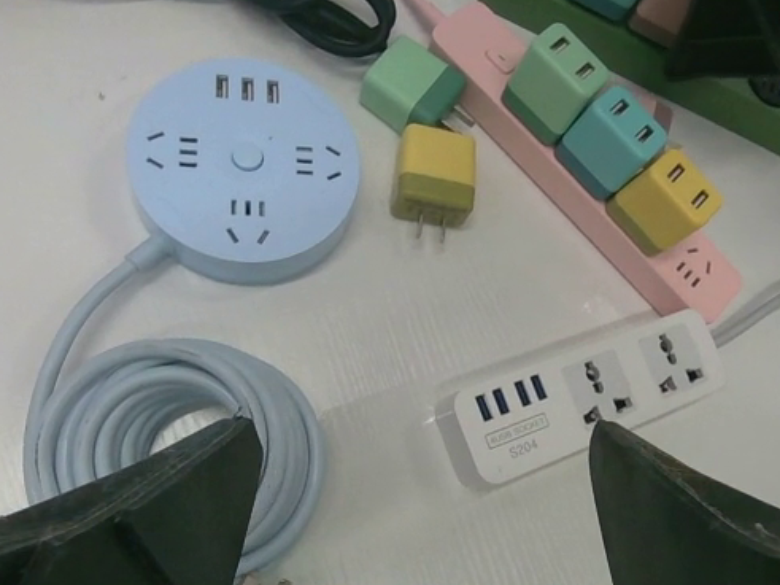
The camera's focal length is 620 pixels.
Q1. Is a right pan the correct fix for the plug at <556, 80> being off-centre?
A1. yes

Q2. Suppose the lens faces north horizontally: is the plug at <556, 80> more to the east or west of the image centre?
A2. east

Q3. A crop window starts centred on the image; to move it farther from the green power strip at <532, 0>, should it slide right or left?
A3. left

